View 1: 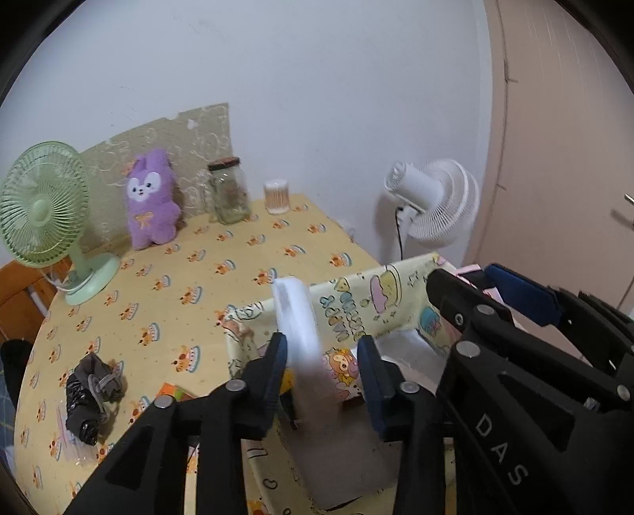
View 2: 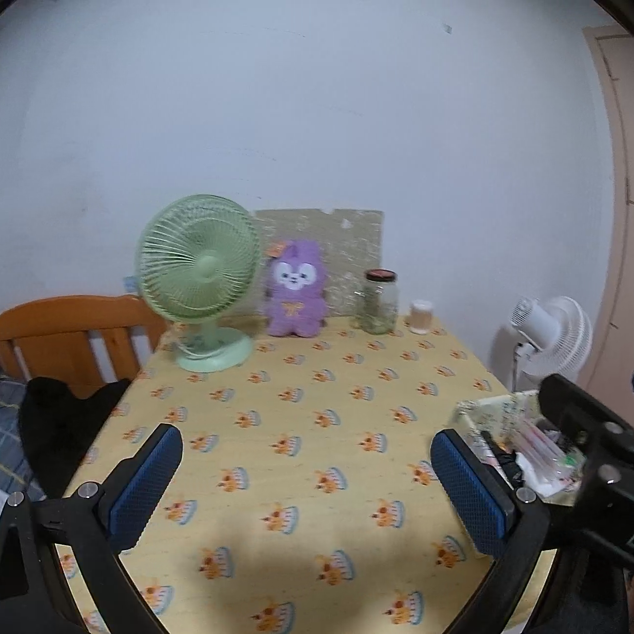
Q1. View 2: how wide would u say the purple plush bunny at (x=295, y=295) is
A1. around 0.127m

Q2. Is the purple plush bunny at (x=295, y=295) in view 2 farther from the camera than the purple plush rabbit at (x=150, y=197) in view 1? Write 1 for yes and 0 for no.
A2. 1

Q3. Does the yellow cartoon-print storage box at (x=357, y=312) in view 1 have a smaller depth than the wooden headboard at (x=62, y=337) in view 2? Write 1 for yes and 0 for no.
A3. 1

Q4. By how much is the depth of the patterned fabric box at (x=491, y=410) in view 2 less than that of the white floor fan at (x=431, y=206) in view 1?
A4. 0.328m

